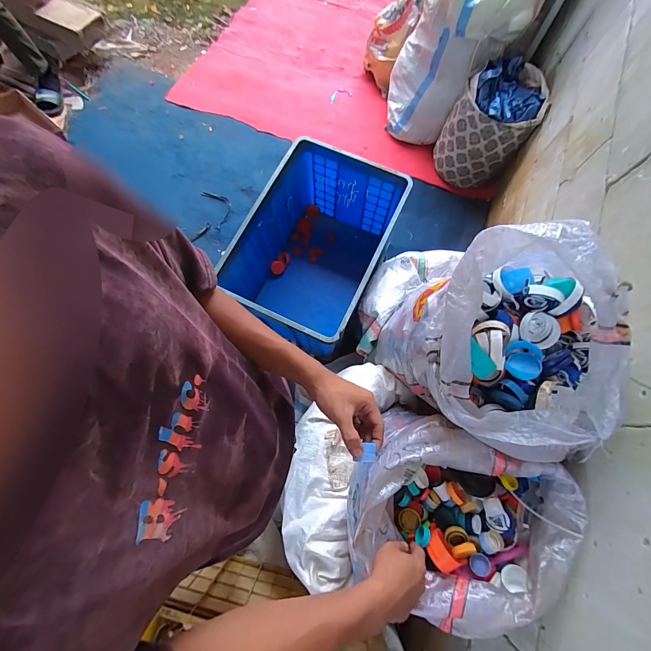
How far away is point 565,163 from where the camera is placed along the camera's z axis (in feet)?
3.506

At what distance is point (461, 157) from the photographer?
161.9 cm

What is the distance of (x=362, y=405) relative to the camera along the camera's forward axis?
46.8 cm

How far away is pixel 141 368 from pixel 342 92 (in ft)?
7.979

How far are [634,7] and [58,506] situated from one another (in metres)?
1.765

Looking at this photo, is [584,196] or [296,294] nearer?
[584,196]

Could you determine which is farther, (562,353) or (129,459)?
(562,353)

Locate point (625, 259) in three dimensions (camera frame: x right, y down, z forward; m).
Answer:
(0.611, -0.134, 0.653)

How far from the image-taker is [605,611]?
0.463 m

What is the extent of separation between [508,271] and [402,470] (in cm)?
42.8

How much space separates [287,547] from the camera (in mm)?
760

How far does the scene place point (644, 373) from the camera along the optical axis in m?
0.532

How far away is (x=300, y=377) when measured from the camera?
18.81 inches

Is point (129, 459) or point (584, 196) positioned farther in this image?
point (584, 196)

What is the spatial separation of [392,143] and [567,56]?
84.1 cm

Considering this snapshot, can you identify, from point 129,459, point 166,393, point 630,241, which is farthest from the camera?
point 630,241

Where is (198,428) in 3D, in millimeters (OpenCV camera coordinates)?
(-123, 100, 311)

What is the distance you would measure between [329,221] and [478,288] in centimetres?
106.1

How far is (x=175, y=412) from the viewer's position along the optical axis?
0.909 feet

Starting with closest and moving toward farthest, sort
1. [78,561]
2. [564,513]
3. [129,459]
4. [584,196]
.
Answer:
[78,561]
[129,459]
[564,513]
[584,196]

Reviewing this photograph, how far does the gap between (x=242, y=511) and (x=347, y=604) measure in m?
0.174

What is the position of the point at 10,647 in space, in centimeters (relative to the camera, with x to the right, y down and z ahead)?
(-15.4, 15.7, 15.7)

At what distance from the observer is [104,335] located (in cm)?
21.1
